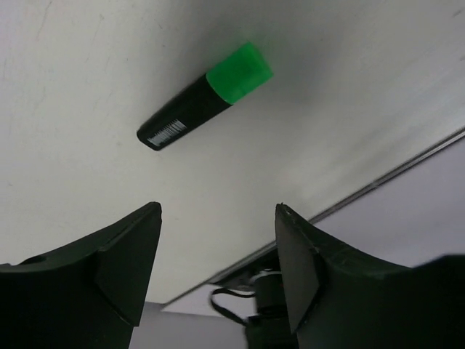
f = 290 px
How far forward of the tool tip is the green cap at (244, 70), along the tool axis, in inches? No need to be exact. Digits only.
3

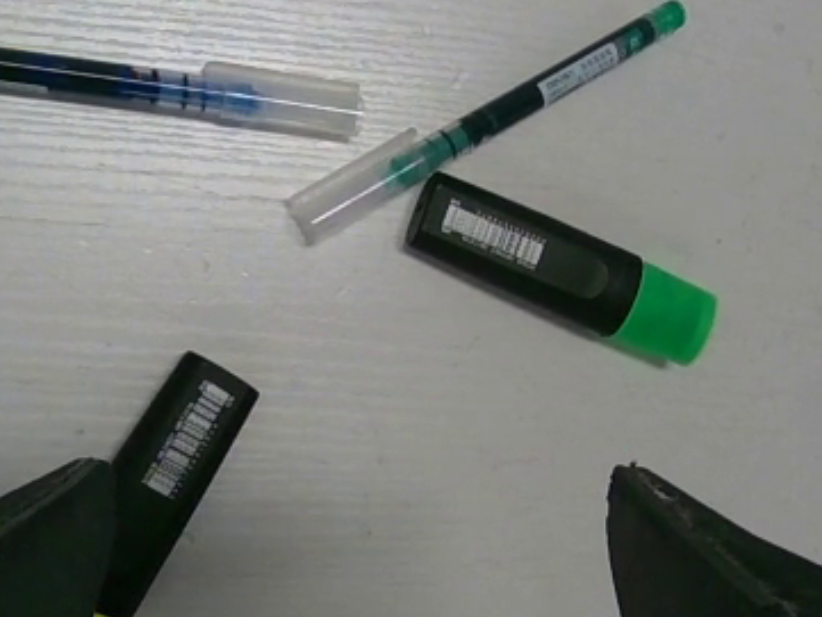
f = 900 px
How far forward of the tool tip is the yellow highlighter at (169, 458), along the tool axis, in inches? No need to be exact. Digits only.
2

